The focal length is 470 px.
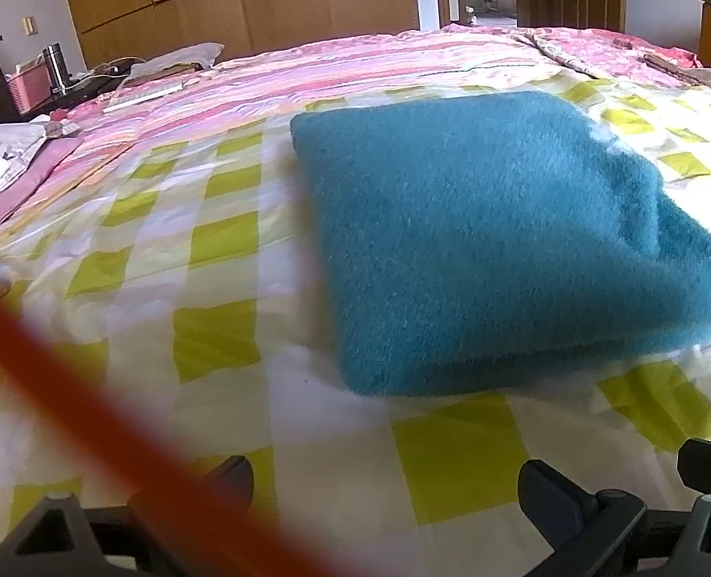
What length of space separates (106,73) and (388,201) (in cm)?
164.8

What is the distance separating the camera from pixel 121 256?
1.196 feet

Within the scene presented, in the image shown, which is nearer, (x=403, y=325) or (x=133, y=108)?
(x=403, y=325)

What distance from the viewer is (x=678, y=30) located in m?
1.67

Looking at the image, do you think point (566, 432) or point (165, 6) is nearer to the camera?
point (566, 432)

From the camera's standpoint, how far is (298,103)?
0.66 meters

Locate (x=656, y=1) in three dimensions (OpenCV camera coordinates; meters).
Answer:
(1.501, -1.595, 1.717)

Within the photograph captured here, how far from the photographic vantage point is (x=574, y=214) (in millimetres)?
225

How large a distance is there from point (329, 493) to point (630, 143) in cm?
46.2

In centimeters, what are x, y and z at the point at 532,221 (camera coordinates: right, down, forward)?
(8.8, -3.5, 22.2)

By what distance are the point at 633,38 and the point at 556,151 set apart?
1319 millimetres

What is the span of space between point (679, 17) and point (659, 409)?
2.52m

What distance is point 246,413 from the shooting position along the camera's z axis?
22.9 centimetres

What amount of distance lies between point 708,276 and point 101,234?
0.48 m

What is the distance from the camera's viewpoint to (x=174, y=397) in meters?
0.24

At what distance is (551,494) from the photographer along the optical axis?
0.338 ft

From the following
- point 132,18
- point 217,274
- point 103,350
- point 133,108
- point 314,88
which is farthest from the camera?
point 132,18

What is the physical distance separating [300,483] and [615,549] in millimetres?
153

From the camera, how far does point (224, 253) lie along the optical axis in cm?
34.3

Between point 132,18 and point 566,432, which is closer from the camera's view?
point 566,432

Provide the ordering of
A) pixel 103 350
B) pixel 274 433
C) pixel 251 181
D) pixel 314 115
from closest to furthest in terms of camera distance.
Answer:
pixel 274 433 < pixel 103 350 < pixel 314 115 < pixel 251 181

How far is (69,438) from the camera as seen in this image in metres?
0.23

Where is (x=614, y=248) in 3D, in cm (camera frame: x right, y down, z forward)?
(12.5, -2.3, 20.2)
